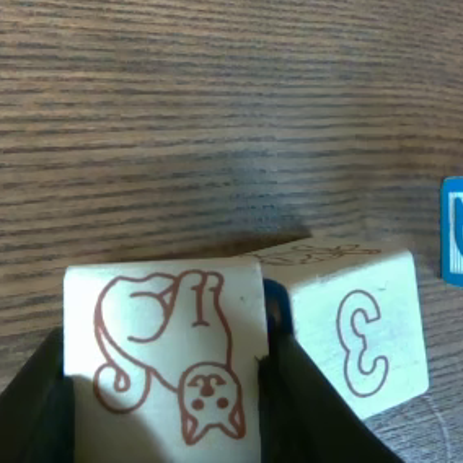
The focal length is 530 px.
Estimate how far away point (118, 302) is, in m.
0.08
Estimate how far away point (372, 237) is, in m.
0.14
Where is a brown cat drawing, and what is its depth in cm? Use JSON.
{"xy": [167, 346], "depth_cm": 8.0}
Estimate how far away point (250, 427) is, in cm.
8.1
